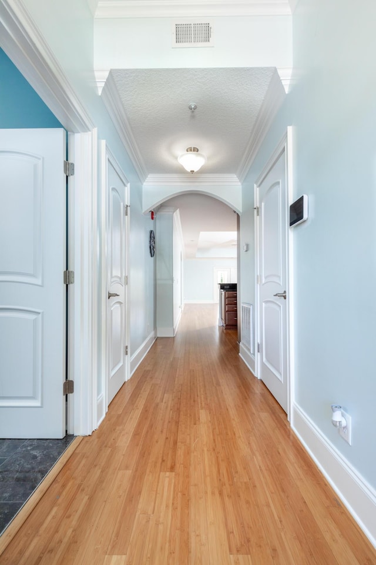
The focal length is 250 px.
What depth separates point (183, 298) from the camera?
10750mm

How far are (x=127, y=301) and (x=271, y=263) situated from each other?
4.61ft

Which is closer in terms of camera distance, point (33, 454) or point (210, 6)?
point (33, 454)

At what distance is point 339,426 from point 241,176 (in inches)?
113

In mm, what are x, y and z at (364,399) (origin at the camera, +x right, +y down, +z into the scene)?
(690, 458, 966)

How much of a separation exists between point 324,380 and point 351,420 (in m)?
0.24

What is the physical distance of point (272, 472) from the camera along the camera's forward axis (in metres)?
1.25

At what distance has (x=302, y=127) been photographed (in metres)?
1.49

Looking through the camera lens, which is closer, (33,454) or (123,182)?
(33,454)

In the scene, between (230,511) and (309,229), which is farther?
(309,229)

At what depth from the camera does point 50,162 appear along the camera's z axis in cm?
151

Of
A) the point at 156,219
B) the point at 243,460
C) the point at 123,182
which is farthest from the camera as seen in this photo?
the point at 156,219

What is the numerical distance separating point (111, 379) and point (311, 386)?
1464 mm

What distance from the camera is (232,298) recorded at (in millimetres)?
5492

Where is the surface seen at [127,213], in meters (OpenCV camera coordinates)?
(-0.61, -0.68, 2.46)

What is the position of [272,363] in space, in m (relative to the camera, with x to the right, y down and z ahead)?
(0.73, 0.69, 2.12)

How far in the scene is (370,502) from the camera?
0.92 m

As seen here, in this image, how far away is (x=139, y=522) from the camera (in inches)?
38.9

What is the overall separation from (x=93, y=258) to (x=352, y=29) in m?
1.66

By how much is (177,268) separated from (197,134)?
432 centimetres

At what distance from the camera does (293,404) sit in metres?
1.63

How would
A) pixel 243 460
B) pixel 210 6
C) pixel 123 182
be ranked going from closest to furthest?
pixel 243 460 → pixel 210 6 → pixel 123 182

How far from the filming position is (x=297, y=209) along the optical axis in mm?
1505
